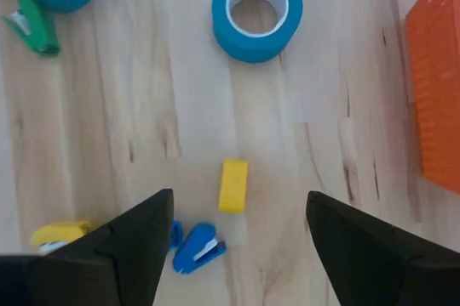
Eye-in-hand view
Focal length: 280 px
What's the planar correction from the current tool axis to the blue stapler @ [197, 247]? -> 23 millimetres to the left and 74 millimetres down
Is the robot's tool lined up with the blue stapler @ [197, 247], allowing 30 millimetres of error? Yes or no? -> no
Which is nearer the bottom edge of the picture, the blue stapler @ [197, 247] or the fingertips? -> the blue stapler @ [197, 247]
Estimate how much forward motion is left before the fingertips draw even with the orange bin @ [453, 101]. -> 67 millimetres
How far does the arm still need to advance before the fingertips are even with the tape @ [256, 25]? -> 134 millimetres
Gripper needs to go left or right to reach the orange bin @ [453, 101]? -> right
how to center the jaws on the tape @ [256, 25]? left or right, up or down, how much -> 21 millimetres to the right and 74 millimetres up
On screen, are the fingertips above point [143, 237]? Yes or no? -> yes
